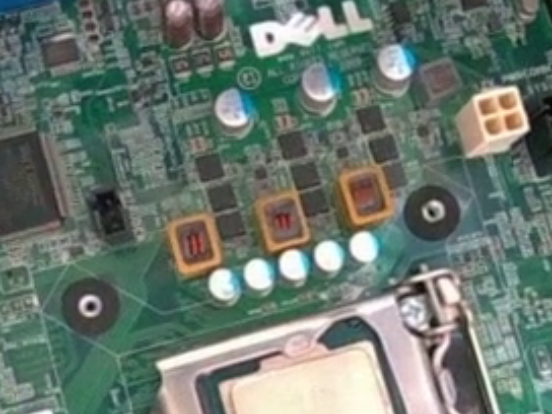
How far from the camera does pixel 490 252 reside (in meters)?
0.175

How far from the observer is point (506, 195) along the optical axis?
0.178m

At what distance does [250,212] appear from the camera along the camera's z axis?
171 millimetres

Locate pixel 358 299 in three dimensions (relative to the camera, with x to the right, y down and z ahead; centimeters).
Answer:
(1.7, 1.9, 16.6)

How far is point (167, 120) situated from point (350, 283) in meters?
0.052

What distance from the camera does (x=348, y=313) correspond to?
0.163m

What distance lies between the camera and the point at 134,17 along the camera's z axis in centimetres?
17.9

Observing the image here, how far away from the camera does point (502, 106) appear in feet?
0.571

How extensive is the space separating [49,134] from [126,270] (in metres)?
0.034

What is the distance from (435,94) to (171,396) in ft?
0.275

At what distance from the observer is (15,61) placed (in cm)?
17.5

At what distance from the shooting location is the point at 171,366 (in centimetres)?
16.0

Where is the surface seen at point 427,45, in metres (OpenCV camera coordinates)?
(0.033, -0.035, 0.184)

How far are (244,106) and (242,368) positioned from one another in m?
0.053

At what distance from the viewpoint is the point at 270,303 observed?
0.167 metres

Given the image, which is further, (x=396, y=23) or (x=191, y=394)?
(x=396, y=23)

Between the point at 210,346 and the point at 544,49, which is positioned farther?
the point at 544,49

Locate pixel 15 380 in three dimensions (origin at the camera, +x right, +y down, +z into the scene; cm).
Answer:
(-5.4, 3.6, 16.0)

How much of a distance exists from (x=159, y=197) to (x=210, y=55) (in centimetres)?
3.3
